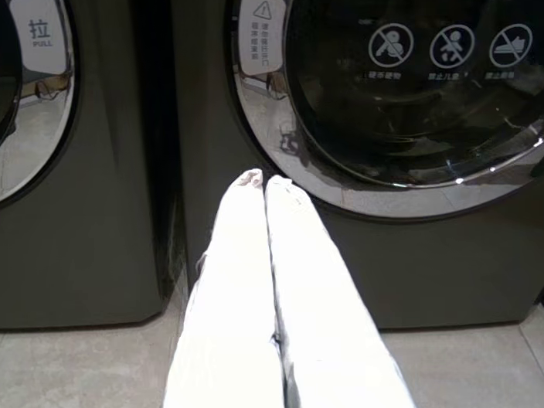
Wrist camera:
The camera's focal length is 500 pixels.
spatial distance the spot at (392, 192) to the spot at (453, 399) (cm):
40.2
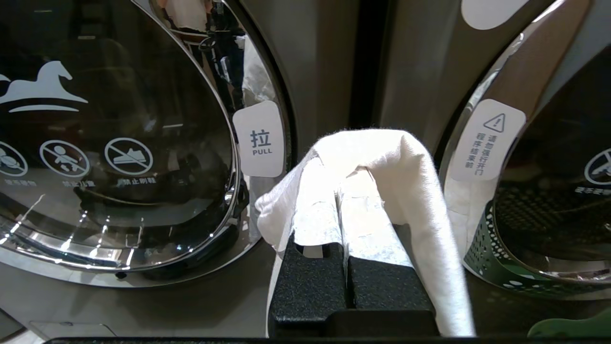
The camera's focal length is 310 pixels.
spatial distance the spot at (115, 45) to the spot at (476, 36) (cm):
32.7
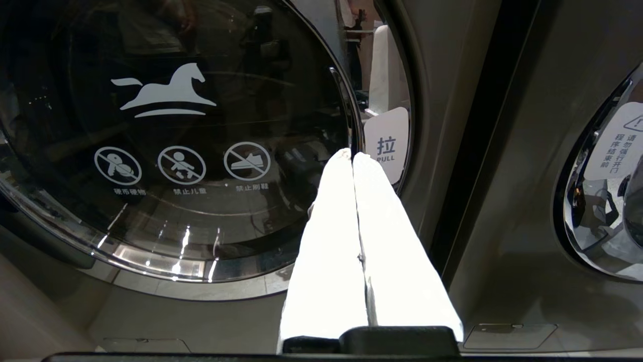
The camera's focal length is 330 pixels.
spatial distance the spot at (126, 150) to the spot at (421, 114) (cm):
33.5
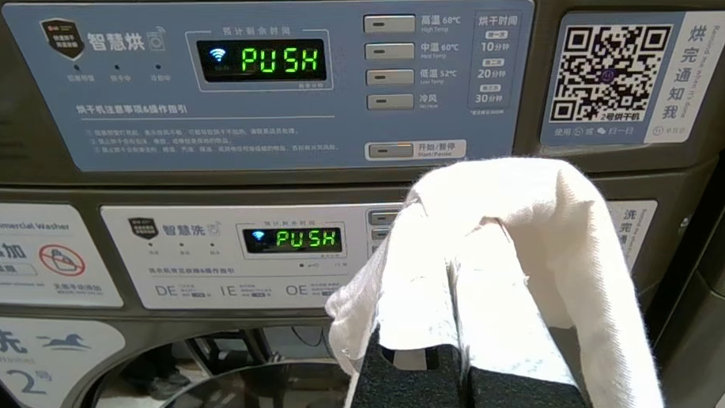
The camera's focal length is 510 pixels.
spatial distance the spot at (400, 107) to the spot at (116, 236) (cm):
22.7
